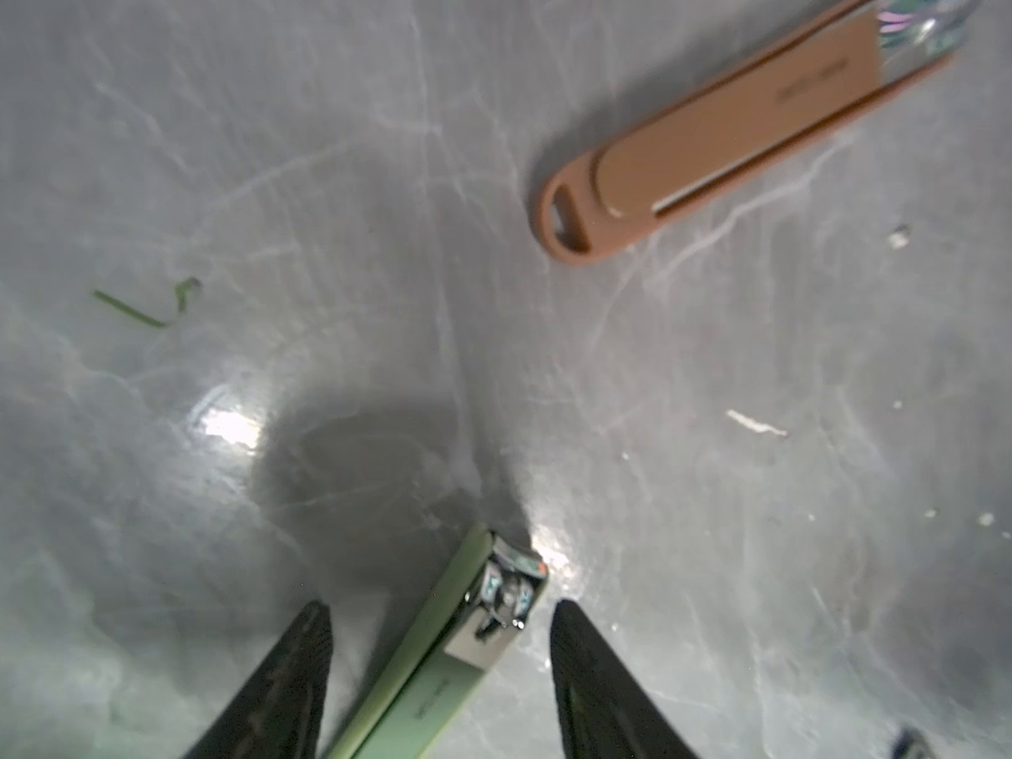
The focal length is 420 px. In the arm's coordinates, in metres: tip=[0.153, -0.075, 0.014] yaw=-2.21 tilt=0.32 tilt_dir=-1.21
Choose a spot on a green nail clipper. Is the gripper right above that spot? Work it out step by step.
Green nail clipper: at (432, 690)
Where the gripper would land: (448, 622)
Offset right in the picture ≈ -0.003 m
Offset up in the picture ≈ -0.018 m
Picture right, in the arm's axes = (cos(yaw), sin(yaw)) = (cos(-2.21), sin(-2.21)) = (-0.597, -0.803)
Picture up, in the arm's axes = (-sin(yaw), cos(yaw)) = (0.803, -0.597)
Move = offset right × picture right + offset up × picture up = -0.003 × (-0.597, -0.803) + (-0.018) × (0.803, -0.597) = (-0.013, 0.013) m
Goal = tip + move = (0.153, -0.075) + (-0.013, 0.013) = (0.140, -0.062) m
Length of the move = √((-0.013)² + 0.013²) = 0.018 m
Lined up (within 0.02 m)? 0.018 < 0.02, so yes
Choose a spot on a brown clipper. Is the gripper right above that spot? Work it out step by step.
Brown clipper: at (716, 138)
Where the gripper would land: (448, 622)
Offset right in the picture ≈ 0.052 m
Offset up in the picture ≈ 0.095 m
Picture right, in the arm's axes = (cos(yaw), sin(yaw)) = (cos(-2.21), sin(-2.21)) = (-0.597, -0.803)
Picture up, in the arm's axes = (-sin(yaw), cos(yaw)) = (0.803, -0.597)
Move = offset right × picture right + offset up × picture up = 0.052 × (-0.597, -0.803) + 0.095 × (0.803, -0.597) = (0.045, -0.098) m
Goal = tip + move = (0.153, -0.075) + (0.045, -0.098) = (0.198, -0.173) m
Length of the move = √(0.045² + (-0.098)²) = 0.108 m
Lined up (within 0.02 m)? 0.108 ≥ 0.02, so no
